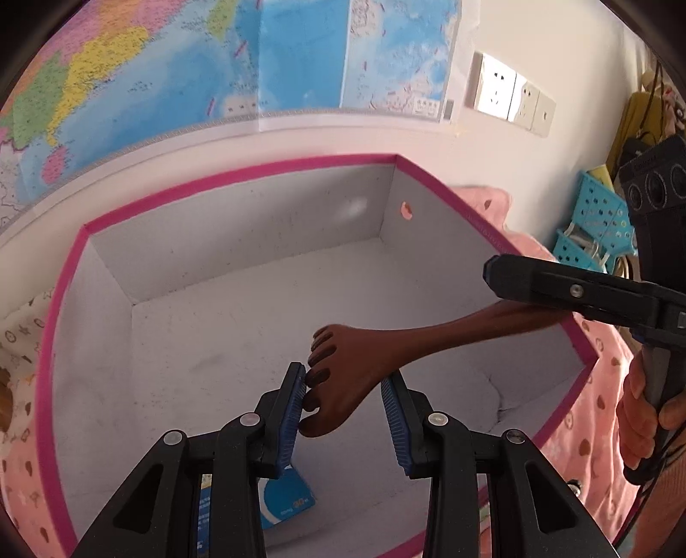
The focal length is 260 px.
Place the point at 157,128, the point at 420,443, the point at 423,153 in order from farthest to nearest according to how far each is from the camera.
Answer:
the point at 423,153
the point at 157,128
the point at 420,443

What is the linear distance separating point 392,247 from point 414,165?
9.7 cm

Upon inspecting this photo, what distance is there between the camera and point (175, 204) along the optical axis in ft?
0.534

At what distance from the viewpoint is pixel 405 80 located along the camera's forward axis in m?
0.193

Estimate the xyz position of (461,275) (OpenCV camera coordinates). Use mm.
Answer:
(98, -22, 204)

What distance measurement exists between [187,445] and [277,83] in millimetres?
245

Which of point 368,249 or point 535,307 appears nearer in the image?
point 535,307

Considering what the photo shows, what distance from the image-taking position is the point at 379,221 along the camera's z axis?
0.915 ft

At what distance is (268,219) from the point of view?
218 millimetres

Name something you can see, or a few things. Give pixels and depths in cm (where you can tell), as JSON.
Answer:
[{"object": "brown wooden scratcher", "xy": [343, 378], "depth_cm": 9.6}, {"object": "pink box", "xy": [64, 300]}, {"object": "blue packet", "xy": [284, 500], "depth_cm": 11.6}]

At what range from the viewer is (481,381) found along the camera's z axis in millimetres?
198

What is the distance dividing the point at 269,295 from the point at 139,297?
136 millimetres

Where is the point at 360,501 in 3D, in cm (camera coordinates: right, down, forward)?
(1.1, 13.3, 13.9)

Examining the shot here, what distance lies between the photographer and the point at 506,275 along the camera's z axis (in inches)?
3.49

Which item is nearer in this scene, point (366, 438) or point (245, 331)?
point (366, 438)

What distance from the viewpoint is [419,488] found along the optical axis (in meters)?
0.145

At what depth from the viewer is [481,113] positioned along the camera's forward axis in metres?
0.249

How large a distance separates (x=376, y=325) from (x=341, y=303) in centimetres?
3.7
